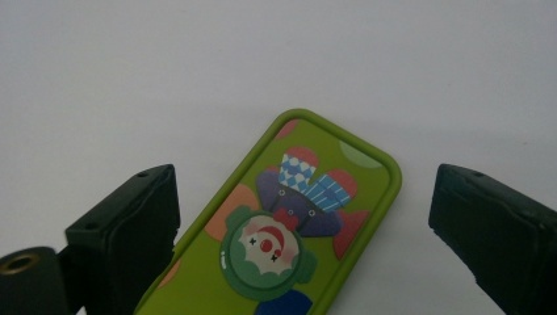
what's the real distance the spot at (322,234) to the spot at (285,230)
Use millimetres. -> 18mm
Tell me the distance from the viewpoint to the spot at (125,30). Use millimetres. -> 214mm
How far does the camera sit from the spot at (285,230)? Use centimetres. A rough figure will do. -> 14cm
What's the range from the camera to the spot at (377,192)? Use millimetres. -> 142mm
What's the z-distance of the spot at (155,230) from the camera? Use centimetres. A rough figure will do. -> 8cm
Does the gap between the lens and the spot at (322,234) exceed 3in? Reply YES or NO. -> YES
